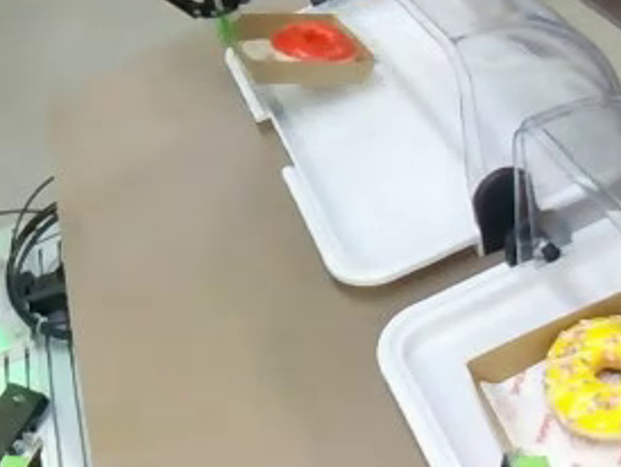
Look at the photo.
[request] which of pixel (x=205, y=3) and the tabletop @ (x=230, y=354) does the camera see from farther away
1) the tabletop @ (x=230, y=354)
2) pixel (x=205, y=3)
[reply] 2
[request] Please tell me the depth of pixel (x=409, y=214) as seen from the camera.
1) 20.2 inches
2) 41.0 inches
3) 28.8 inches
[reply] 3
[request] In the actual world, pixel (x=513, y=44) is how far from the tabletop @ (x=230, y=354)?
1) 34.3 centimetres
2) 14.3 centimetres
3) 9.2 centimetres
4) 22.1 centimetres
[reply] 1
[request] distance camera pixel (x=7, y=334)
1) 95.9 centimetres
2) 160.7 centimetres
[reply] 1
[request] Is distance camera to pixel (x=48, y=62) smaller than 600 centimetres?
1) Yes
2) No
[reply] 1
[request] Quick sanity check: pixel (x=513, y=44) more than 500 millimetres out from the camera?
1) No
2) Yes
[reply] 2
